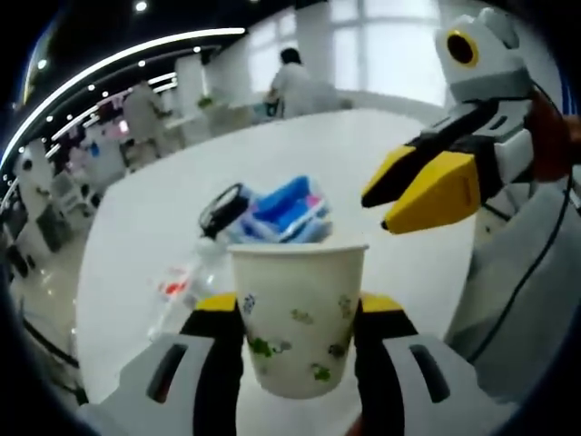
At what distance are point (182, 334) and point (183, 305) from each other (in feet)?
0.479

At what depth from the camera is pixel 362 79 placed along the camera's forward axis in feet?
6.638

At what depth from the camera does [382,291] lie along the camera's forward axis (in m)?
0.223

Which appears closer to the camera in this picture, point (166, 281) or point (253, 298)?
point (253, 298)

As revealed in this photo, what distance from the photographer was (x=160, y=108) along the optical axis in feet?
5.630

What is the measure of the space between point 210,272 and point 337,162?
464 millimetres

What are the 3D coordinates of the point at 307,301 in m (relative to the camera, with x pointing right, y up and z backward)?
(0.004, -0.034, -0.071)

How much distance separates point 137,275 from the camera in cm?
24.5

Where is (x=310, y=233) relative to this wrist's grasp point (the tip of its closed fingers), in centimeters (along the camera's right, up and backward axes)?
(2.2, 2.1, -17.0)

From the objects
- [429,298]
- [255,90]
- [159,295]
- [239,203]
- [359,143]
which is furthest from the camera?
[255,90]

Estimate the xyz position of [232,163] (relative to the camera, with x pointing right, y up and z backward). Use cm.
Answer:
(-21.7, 17.4, -60.9)

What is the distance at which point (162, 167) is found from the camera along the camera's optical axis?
68.3 centimetres

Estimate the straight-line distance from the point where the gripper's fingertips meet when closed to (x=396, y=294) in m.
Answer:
0.170

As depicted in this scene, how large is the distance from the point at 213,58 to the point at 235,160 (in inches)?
254.68

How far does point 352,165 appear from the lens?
538 mm

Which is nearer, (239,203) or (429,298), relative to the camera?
(429,298)

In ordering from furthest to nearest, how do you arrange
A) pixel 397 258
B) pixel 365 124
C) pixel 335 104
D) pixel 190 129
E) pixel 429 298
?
pixel 190 129
pixel 335 104
pixel 365 124
pixel 397 258
pixel 429 298

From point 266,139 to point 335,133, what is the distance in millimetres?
322

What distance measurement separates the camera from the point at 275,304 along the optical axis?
7.2 centimetres

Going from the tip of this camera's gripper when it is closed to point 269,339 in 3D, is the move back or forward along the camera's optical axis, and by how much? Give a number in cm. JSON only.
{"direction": "back", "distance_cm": 5.1}

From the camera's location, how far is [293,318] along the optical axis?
0.071m

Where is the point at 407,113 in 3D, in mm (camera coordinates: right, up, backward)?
(1318, 1219, -1811)

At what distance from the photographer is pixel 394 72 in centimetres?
164.7

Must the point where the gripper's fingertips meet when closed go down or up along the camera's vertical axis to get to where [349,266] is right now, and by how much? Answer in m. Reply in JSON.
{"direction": "up", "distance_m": 0.029}

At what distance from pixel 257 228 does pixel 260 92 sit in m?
4.369

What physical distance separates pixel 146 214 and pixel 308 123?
974 mm

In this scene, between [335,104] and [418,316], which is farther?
[335,104]
